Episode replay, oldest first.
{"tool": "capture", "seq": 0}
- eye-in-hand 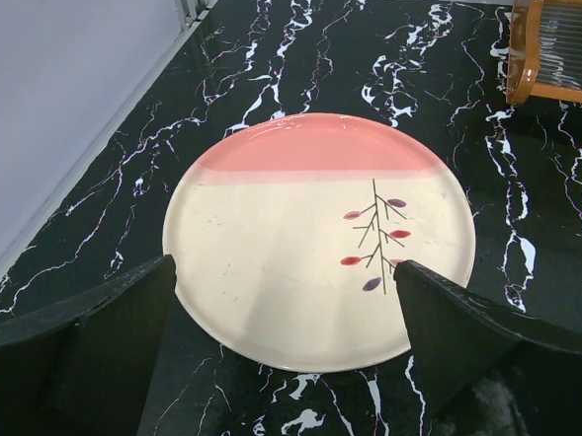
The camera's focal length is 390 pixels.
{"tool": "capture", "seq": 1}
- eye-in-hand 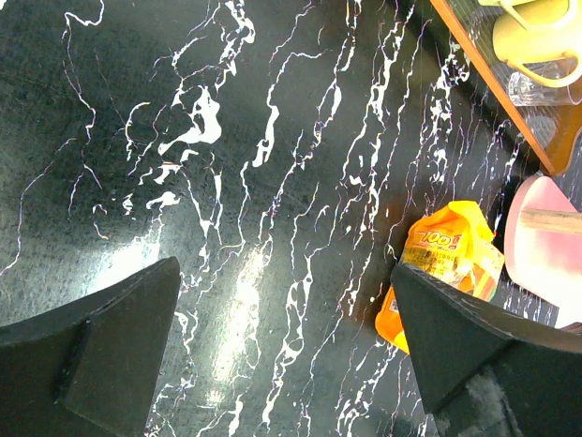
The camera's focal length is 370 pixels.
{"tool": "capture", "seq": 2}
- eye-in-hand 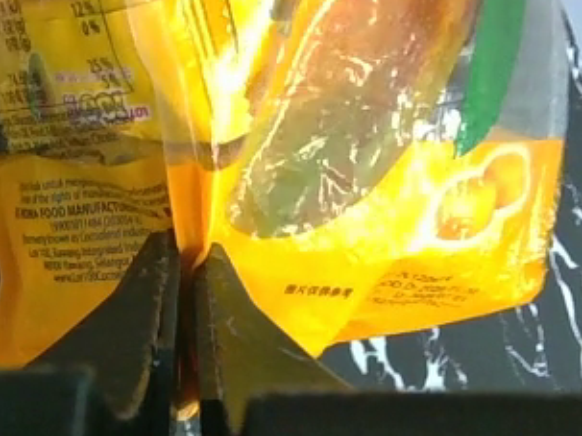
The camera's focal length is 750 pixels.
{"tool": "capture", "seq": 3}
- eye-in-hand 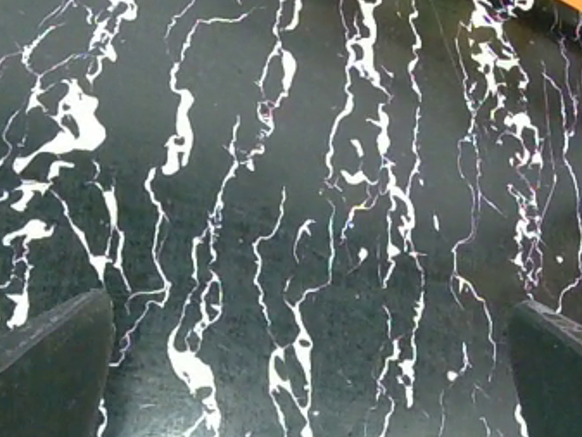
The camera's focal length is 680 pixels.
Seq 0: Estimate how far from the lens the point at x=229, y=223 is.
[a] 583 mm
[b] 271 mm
b

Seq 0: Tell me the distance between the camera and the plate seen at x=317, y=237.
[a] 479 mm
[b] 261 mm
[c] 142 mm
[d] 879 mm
b

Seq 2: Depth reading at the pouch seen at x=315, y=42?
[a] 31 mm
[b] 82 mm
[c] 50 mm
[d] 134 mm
d

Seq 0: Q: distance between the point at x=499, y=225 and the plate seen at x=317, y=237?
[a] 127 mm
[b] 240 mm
a

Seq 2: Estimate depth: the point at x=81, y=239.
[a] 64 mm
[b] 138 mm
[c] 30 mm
b

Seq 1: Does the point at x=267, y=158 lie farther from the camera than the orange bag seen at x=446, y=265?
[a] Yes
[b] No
b

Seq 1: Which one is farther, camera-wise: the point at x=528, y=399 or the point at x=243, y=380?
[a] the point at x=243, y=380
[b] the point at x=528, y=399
a

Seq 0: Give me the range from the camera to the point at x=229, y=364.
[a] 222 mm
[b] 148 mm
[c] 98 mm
a

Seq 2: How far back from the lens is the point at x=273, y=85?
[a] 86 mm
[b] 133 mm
b

